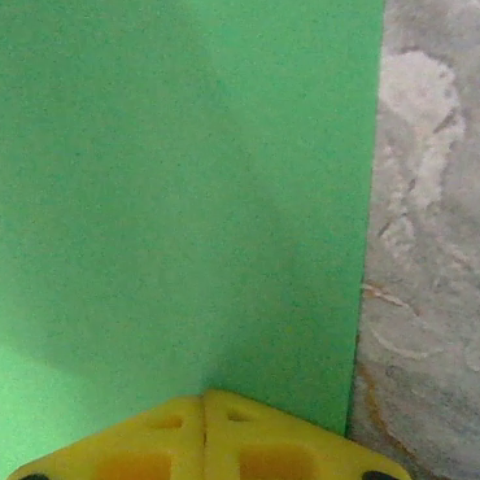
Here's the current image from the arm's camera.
Seen from the gripper's frame, the fingertips reach the paper at pixel (121, 148) by moving 1.4 cm left, 4.7 cm up and 1.5 cm forward.
